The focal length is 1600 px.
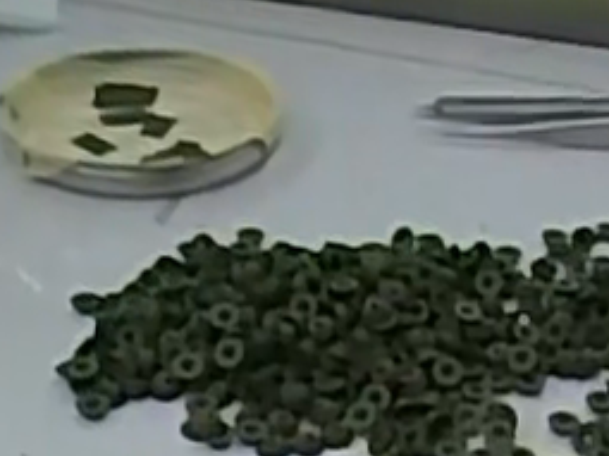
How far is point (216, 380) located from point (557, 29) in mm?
241

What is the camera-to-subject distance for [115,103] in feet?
1.648

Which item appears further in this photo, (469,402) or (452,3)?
(452,3)

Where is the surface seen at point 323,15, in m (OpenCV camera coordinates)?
(0.007, -0.075, 0.568)

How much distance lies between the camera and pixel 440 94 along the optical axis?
0.515 m

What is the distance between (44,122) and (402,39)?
13.4 cm

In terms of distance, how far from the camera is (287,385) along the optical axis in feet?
1.200

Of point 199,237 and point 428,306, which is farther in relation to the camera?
point 199,237

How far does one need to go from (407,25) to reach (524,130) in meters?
0.088

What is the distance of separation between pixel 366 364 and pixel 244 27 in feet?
0.729

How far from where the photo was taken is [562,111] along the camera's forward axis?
1.634 ft

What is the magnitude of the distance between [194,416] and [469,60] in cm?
21.8

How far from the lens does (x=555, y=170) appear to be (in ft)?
1.617

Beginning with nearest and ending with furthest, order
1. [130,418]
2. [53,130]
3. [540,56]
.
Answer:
[130,418]
[53,130]
[540,56]

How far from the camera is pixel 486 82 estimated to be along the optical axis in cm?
52.0

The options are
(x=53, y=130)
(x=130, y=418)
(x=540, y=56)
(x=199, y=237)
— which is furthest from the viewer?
(x=540, y=56)

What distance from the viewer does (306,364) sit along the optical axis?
36.8 cm

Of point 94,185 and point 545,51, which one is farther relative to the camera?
point 545,51

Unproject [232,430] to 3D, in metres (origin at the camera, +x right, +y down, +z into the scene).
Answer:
(-0.016, 0.045, 0.359)

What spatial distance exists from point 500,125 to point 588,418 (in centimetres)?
14.9

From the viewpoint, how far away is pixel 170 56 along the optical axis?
0.520 m

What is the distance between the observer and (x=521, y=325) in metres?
0.391

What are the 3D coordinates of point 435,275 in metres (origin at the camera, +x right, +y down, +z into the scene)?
(0.033, 0.012, 0.399)
